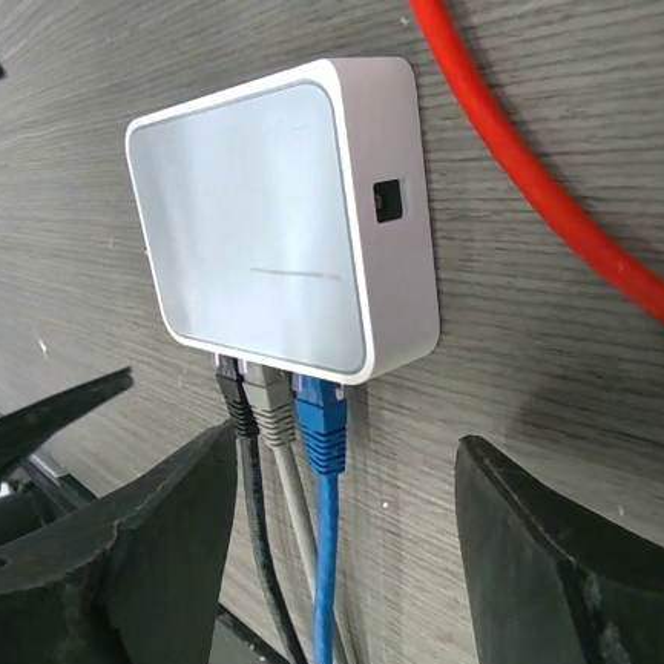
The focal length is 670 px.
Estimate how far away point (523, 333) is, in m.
0.140
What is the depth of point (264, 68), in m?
0.176
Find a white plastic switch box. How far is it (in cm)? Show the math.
Pixel: (278, 167)
Opposite edges: (266, 78), (298, 371)
Apparent size = sqrt((298 - 266)^2 + (371 - 78)^2) = 295 px
True size ≈ 6.8 cm
Depth = focal length * true size / apparent size = 670 * 6.8 / 295 = 15.4 cm
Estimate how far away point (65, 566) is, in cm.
7.3
